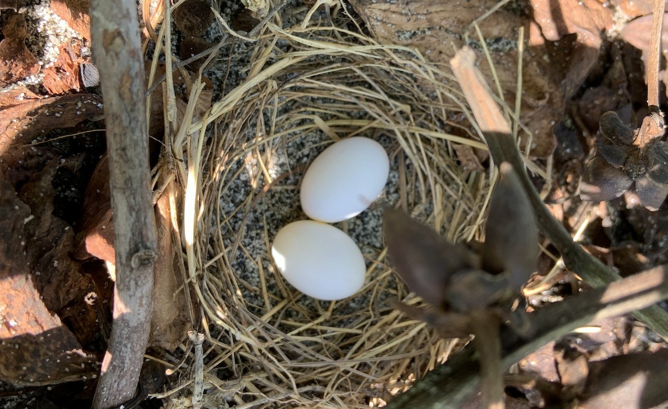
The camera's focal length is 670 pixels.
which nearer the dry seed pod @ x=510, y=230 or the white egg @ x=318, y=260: The dry seed pod
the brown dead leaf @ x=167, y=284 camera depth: 5.8 inches
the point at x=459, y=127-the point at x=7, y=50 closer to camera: The point at x=7, y=50
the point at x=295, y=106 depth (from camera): 6.9 inches
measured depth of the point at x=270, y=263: 7.0 inches
